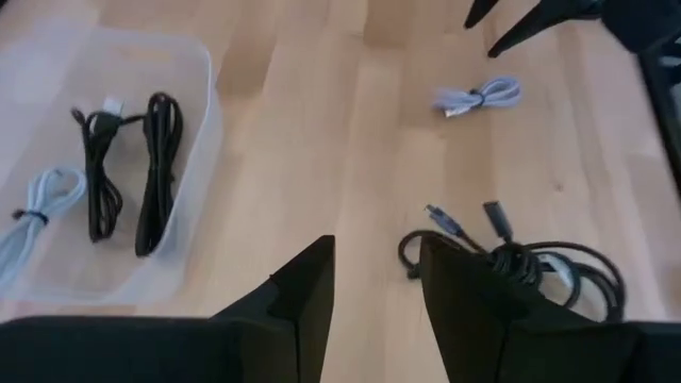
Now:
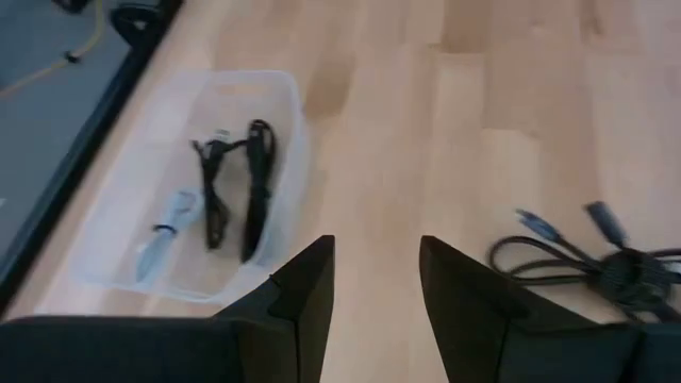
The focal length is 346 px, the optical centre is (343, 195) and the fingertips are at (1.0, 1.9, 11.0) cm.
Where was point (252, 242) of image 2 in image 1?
[155, 232]
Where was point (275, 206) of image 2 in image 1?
[179, 193]
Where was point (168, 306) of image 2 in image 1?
[32, 310]
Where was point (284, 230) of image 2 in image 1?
[191, 219]
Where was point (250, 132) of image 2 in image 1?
[150, 106]
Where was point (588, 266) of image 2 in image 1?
[483, 258]
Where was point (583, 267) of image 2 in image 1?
[480, 259]
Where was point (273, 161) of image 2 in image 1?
[179, 141]
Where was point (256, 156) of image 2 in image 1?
[157, 135]
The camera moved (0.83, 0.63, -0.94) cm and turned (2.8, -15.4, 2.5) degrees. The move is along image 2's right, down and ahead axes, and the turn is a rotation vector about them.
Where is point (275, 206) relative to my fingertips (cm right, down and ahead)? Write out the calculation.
Match in image 1: (179, 193)
Lens distortion: small
Corrected for the turn = (179, 193) rotated by (-2.8, 15.4, -2.5) degrees = (283, 214)
Shift in x = 283 - 275 = 8 px, too small to triangulate
Depth by eye ≈ 31.3 cm
Right of the camera = (x - centre x) * depth / focal length = (275 - 343) * 31.3 / 346 = -6.2 cm
Down from the camera = (y - centre y) * depth / focal length = (206 - 195) * 31.3 / 346 = 1.0 cm
From the fingertips = (right, down, depth) - fingertips = (-6.2, 1.0, 31.3) - (1.0, 1.9, 11.0) = (-7.2, -0.9, 20.3) cm
Between the fingers? no
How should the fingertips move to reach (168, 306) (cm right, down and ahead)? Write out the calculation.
Match in image 1: (32, 310)
Lens distortion: small, but there's too little parallax to triangulate reliably
Depth by eye ≈ 30.6 cm
Right of the camera ≈ -15.6 cm
Down from the camera ≈ 10.0 cm
From the fingertips = (right, down, depth) - fingertips = (-15.6, 10.0, 30.6) - (1.0, 1.9, 11.0) = (-16.6, 8.1, 19.6) cm
Between the fingers? no
